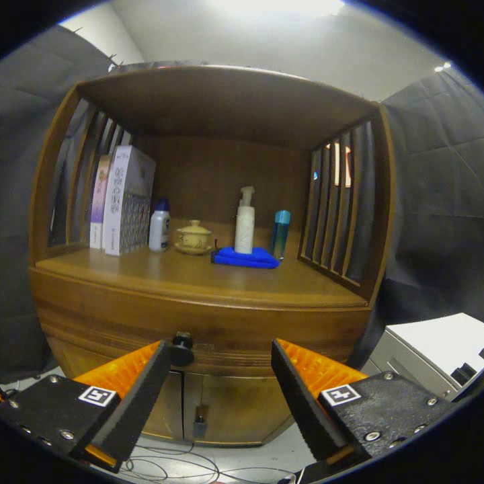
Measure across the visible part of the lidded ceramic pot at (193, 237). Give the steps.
Actual size ≈ 7.6 cm
Endpoints: (177, 237), (210, 237)
Apparent size = 210 - 177 = 33 px
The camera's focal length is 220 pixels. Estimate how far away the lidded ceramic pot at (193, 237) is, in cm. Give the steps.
Distance = focal length · actual size / apparent size = 220 · 7.6 / 33 = 50.7 cm
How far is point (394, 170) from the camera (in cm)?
23.2
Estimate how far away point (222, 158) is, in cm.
56.6
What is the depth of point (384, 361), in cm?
36.1
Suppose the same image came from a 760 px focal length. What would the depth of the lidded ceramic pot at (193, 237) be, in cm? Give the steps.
Distance = focal length · actual size / apparent size = 760 · 7.6 / 33 = 175.0 cm
